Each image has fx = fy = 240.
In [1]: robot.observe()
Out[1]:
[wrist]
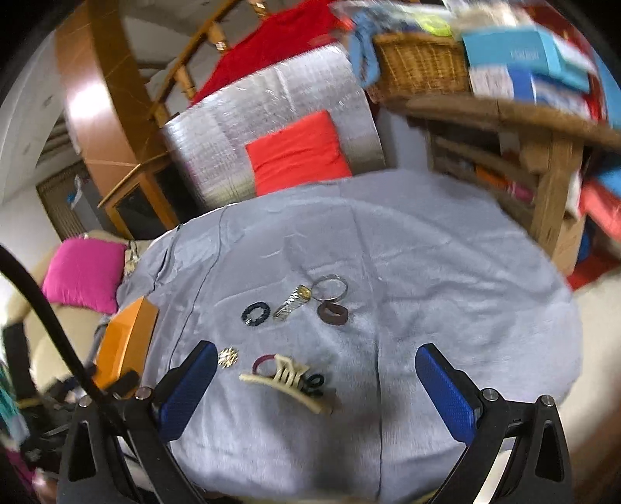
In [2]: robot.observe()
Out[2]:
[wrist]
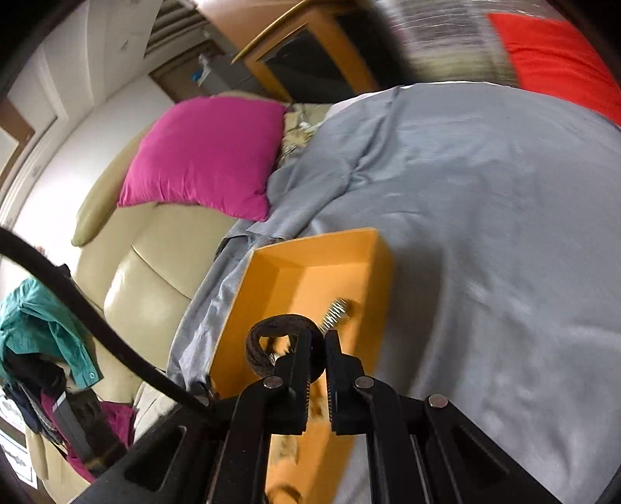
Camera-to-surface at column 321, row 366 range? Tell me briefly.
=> Somewhere near 11.7 cm.
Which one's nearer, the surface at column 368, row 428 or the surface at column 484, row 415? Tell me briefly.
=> Pretty sure it's the surface at column 368, row 428.
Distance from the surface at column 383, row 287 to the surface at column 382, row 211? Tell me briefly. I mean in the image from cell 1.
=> They're about 23.7 cm apart.
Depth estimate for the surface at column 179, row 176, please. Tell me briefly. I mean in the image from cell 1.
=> Estimated at 107.7 cm.
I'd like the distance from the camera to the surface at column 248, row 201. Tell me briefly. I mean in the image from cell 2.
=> Approximately 45.2 cm.
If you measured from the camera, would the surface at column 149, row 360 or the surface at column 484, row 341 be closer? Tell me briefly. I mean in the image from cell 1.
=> Should be the surface at column 484, row 341.
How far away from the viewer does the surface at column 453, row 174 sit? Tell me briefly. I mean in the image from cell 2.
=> Roughly 30.5 cm.
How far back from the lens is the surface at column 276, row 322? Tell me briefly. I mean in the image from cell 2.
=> It's roughly 12.9 cm from the lens.
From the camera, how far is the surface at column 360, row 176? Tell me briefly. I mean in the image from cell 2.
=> I'd say 43.5 cm.
